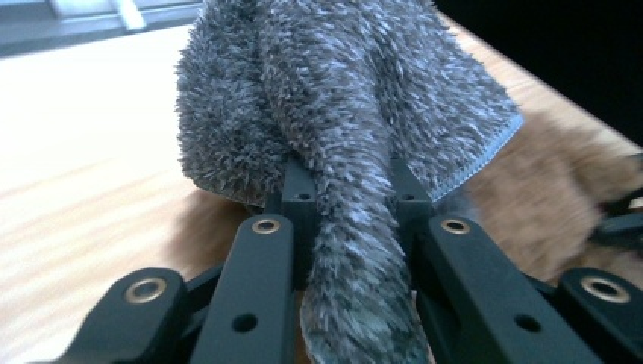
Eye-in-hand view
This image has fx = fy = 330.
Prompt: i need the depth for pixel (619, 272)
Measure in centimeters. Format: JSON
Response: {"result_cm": 28.9}

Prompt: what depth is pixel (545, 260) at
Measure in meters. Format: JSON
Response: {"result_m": 0.284}

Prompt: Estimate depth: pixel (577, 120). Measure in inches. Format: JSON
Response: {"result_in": 16.8}

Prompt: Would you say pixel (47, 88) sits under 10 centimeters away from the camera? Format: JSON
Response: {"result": false}

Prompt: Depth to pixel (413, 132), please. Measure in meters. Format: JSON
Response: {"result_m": 0.122}

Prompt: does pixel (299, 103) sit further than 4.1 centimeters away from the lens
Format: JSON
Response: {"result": true}

